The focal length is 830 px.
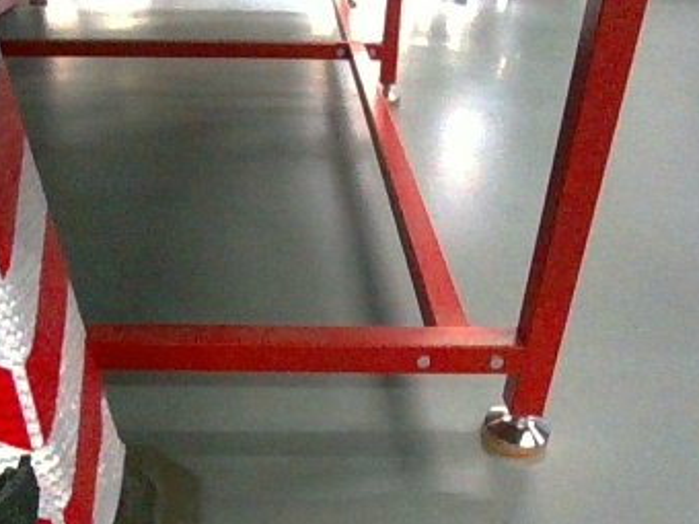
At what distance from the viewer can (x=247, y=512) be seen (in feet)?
2.83

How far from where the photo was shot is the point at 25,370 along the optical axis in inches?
21.55

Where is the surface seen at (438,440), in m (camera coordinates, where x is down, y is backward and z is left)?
(0.216, -0.992, -0.105)

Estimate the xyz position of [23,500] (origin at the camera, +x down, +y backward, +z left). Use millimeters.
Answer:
(32, -105, 44)

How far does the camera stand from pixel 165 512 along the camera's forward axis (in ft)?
2.65

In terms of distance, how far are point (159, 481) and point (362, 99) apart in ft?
3.51

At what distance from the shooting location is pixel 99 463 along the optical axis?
687mm

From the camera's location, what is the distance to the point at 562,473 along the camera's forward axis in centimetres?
95.5

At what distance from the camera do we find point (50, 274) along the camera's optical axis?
61.7 cm

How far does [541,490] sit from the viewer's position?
0.93m

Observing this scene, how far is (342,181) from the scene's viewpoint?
1686mm

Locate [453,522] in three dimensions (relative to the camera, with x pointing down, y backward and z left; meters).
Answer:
(0.279, -0.874, -0.109)

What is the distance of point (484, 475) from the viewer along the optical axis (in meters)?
0.94
